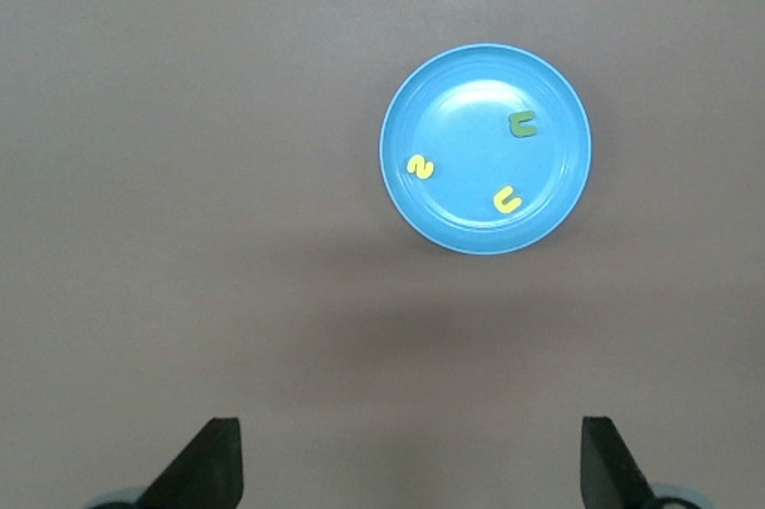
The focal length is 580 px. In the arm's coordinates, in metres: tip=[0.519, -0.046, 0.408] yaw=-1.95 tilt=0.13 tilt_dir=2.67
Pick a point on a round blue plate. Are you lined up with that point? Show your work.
Round blue plate: pixel (460, 116)
Going straight down, the gripper lands at: (444, 185)
Offset right in the image ~ 0.018 m
Offset up in the image ~ 0.066 m
Image right, in the arm's axes = (cos(yaw), sin(yaw)) = (cos(-1.95), sin(-1.95)) = (-0.370, -0.929)
Image up, in the arm's axes = (-sin(yaw), cos(yaw)) = (0.929, -0.370)
Move = offset right * image right + offset up * image up = 0.018 * (-0.370, -0.929) + 0.066 * (0.929, -0.370) = (0.055, -0.041) m
Goal = tip + move = (0.519, -0.046) + (0.055, -0.041) = (0.574, -0.087) m
Length of the move = sqrt(0.055**2 + (-0.041)**2) = 0.069 m
Lined up (within 0.02 m)? 0.069 >= 0.02, so no
